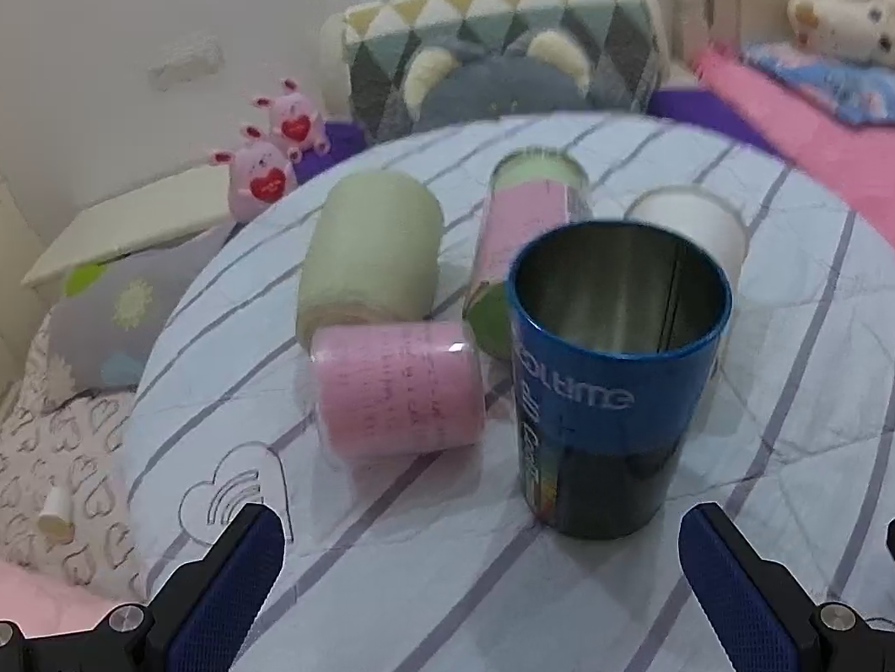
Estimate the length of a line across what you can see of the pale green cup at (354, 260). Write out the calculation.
Real size ≈ 7.4 cm
Endpoints: (305, 256), (439, 267)
Size in the image = √((439 − 305)² + (267 − 256)²) = 134 px
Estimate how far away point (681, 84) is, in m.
0.92
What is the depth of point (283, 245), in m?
0.39
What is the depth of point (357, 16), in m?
0.94
